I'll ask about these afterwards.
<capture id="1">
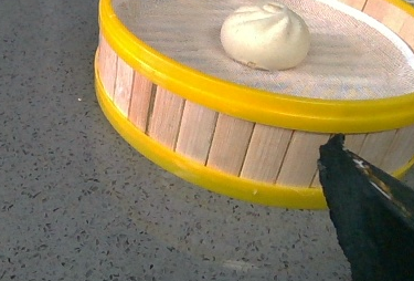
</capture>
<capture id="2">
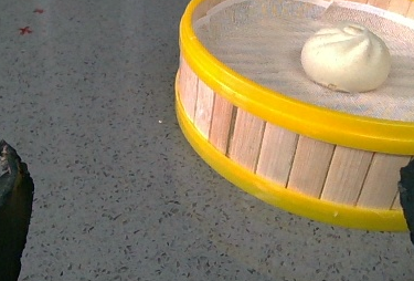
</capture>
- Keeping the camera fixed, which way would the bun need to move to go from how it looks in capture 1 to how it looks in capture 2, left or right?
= right
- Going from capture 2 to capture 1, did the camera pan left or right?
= right
